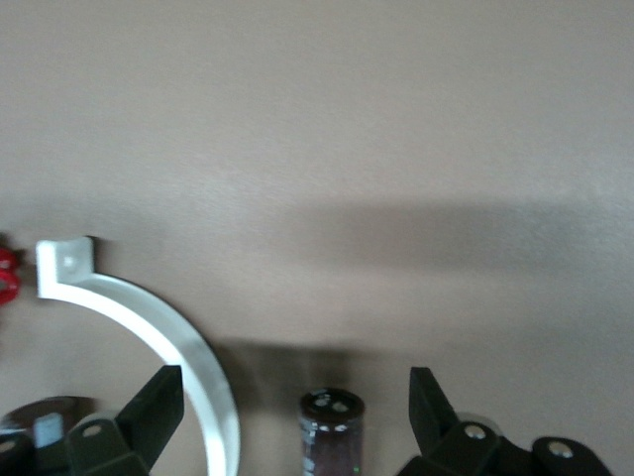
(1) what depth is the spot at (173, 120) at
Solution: I'd estimate 18 centimeters.
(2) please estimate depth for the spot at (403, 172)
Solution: Depth: 17 centimeters.
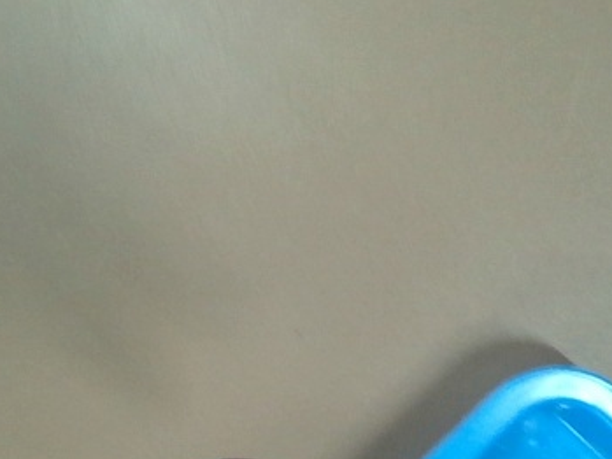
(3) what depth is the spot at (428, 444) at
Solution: I'd estimate 30 centimeters.
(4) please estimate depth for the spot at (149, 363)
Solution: Depth: 31 centimeters.
